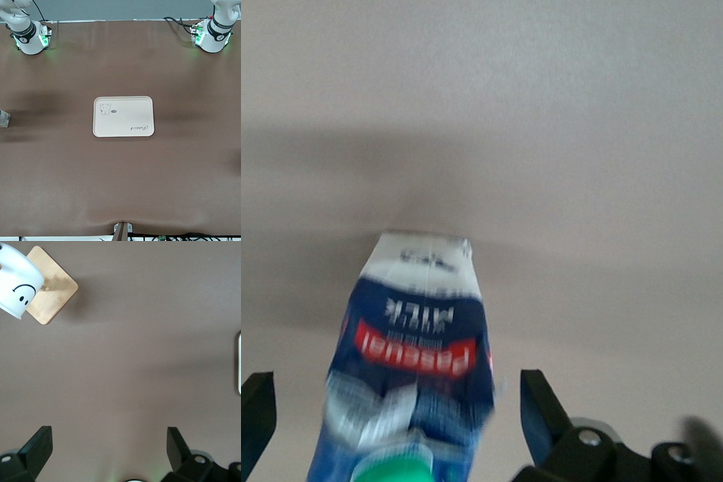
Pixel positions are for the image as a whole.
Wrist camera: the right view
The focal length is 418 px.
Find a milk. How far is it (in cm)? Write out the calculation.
Location: (413, 373)
Endpoints: (336, 350), (492, 381)
Size in pixels = √((492 − 336)² + (381 − 350)²) = 159 px
Real size ≈ 6.6 cm
Depth = focal length × real size / size in pixels = 418 × 6.6 / 159 = 17.4 cm
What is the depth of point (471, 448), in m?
0.153
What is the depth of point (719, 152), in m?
0.306
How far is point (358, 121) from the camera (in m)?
0.309
